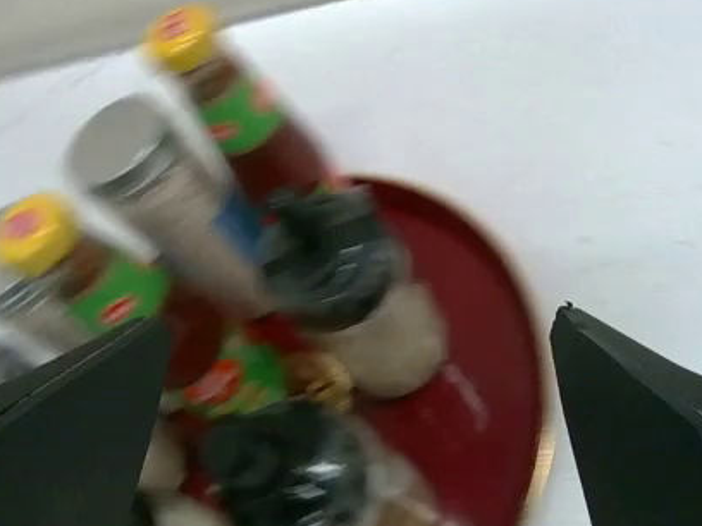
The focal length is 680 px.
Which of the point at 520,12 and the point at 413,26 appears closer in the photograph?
the point at 520,12

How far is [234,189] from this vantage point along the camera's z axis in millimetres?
365

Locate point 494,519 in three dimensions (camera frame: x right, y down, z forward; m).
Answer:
(0.068, 0.121, 0.318)

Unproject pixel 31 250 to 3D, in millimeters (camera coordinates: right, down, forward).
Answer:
(-116, -5, 250)

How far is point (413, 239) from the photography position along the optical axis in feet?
1.379

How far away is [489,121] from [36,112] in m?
0.470

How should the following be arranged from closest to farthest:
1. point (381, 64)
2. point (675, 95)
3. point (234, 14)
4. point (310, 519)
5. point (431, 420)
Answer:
point (310, 519)
point (431, 420)
point (675, 95)
point (381, 64)
point (234, 14)

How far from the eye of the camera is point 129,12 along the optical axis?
28.09 inches

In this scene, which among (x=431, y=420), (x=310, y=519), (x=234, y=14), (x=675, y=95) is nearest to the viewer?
(x=310, y=519)

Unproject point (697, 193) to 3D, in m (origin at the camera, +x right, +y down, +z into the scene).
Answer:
(0.194, -0.039, 0.368)

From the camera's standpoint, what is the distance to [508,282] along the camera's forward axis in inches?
14.86

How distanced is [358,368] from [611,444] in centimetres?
23.4

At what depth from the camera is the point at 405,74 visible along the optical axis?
50.7 cm

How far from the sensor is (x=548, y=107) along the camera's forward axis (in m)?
0.439

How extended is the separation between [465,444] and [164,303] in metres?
0.164

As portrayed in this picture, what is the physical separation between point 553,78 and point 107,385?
40.3 cm

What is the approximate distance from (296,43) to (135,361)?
0.492m

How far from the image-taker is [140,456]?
0.135 metres

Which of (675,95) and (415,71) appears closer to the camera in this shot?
(675,95)

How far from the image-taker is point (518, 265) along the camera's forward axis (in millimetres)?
388

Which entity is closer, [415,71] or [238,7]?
[415,71]

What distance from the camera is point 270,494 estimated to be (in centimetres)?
23.2

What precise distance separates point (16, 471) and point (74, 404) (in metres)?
0.017
